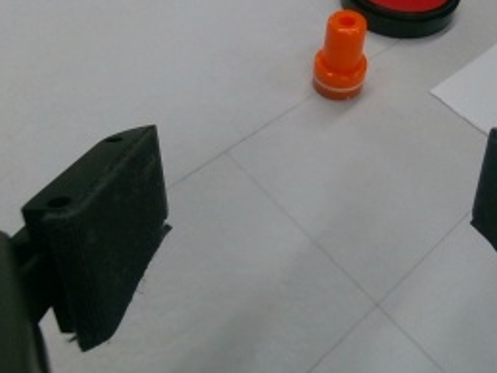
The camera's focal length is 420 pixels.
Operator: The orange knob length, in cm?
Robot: 3.9 centimeters
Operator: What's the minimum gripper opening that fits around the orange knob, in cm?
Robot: 2.2 centimeters
